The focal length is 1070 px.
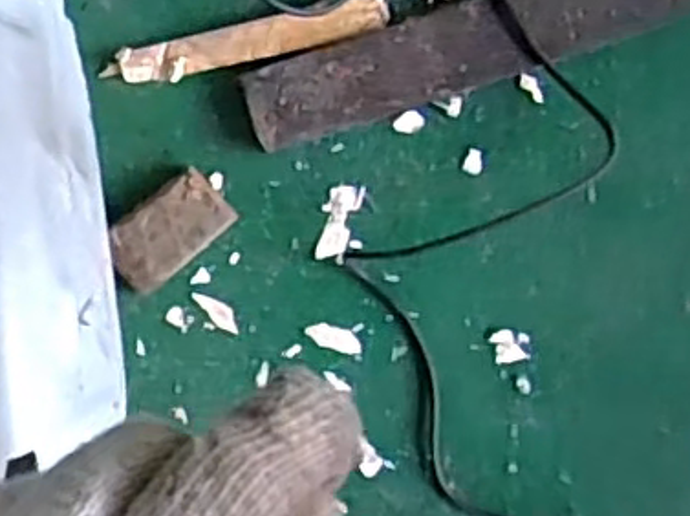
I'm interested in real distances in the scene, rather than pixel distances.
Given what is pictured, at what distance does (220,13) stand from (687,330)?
1.674ft

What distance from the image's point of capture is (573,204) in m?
0.964

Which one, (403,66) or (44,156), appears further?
(403,66)

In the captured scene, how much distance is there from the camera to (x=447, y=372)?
3.140 ft

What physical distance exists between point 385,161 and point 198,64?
19.1 cm

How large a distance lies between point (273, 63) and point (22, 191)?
1.230 ft

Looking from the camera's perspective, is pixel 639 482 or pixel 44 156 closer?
pixel 44 156

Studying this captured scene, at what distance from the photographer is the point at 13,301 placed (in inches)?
24.15

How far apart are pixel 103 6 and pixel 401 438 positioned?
473 mm

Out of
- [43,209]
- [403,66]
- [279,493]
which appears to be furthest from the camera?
[403,66]

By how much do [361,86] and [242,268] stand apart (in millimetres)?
194

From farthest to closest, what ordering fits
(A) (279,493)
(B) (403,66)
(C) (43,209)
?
(B) (403,66), (C) (43,209), (A) (279,493)

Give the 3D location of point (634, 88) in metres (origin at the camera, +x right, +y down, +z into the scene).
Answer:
(0.255, -0.151, 0.969)

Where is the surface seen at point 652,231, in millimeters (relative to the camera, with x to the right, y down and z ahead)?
(273, -25, 983)

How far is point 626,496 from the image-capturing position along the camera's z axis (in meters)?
0.964

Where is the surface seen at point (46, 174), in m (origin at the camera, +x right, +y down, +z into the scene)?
(-0.182, -0.051, 0.639)

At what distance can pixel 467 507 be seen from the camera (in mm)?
951

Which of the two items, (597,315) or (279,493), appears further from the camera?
(597,315)

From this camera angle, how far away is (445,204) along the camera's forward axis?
967 millimetres

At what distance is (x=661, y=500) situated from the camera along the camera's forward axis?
0.963 m

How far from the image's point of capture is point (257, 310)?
96.3cm

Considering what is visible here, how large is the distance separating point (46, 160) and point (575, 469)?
558 millimetres

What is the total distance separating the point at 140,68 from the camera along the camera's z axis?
955 millimetres
